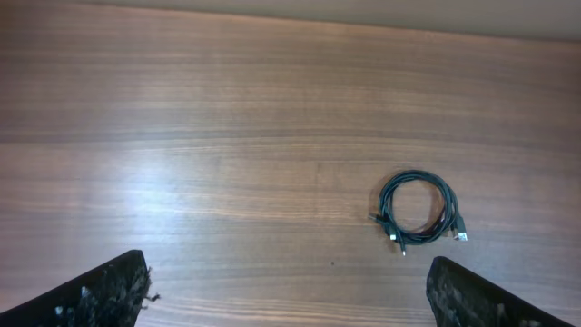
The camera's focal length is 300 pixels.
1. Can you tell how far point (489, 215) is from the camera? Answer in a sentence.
The depth is 50.2cm.
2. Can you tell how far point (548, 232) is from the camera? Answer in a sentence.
The depth is 50.2cm.
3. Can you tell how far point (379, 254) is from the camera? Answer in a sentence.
The depth is 47.4cm.
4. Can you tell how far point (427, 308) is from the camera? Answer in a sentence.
The depth is 46.0cm.
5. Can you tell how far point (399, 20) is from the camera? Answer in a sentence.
The depth is 57.1cm.
